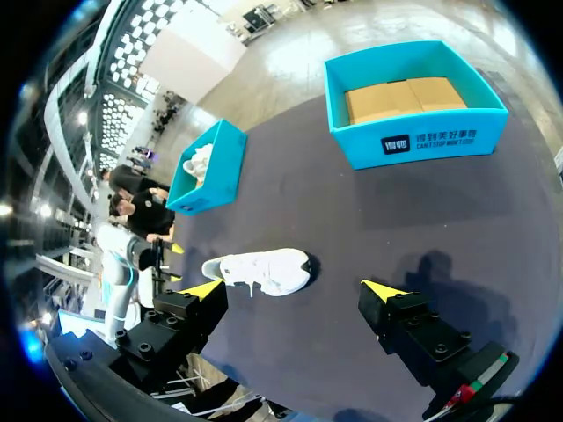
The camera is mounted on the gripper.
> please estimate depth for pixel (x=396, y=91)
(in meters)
0.378
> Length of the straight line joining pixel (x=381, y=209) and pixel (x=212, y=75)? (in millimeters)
6138
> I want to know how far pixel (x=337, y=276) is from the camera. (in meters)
0.365
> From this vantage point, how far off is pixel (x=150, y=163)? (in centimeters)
556.2
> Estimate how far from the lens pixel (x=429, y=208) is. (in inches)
11.5
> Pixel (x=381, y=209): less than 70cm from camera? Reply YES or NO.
YES
